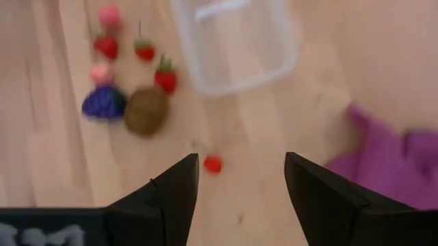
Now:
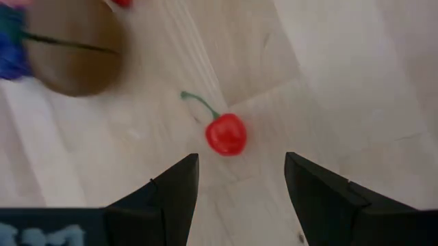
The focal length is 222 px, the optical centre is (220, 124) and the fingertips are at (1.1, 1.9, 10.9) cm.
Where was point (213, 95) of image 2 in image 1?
[207, 145]
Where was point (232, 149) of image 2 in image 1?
[215, 170]
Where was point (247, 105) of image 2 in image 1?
[224, 151]
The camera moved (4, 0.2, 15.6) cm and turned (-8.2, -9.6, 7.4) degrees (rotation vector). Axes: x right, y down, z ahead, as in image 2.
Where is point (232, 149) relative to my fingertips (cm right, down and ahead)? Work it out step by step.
In image 1: (215, 170)
Lens distortion: small
Without the rotation = (215, 170) rotated by (8.2, 9.6, -7.4) degrees = (256, 136)
Parallax in x = 256 - 232 = 24 px
Pixels from centre = 256 - 220 = 36 px
Depth = (focal length · move right - pixels from centre · move ahead) / parallax = (222 · 4 - 36 · 15.6) / 24 = (888 - 561.6) / 24 = 326.4 / 24 = 13.6 cm
Right of the camera = (x - centre x) · depth / focal length = (232 - 220) · 13.6 / 222 = 0.7 cm
Down from the camera = (y - centre y) · depth / focal length = (149 - 124) · 13.6 / 222 = 1.5 cm
Offset = (right, down, depth) - fingertips = (0.7, 1.5, 13.6) - (1.1, 1.9, 10.9) = (-0.4, -0.4, 2.7) cm
If I closed now, would that point be between the fingertips? no
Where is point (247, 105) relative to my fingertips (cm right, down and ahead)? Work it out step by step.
In image 1: (224, 151)
Lens distortion: small
Without the rotation = (224, 151) rotated by (8.2, 9.6, -7.4) degrees = (263, 116)
Parallax in x = 263 - 247 = 16 px
Pixels from centre = 263 - 220 = 43 px
Depth = (focal length · move right - pixels from centre · move ahead) / parallax = (222 · 4 - 43 · 15.6) / 16 = (888 - 670.8) / 16 = 217.2 / 16 = 13.6 cm
Right of the camera = (x - centre x) · depth / focal length = (247 - 220) · 13.6 / 222 = 1.7 cm
Down from the camera = (y - centre y) · depth / focal length = (105 - 124) · 13.6 / 222 = -1.2 cm
Offset = (right, down, depth) - fingertips = (1.7, -1.2, 13.6) - (1.1, 1.9, 10.9) = (0.6, -3.1, 2.7) cm
If I closed now, would that point be between the fingertips? no
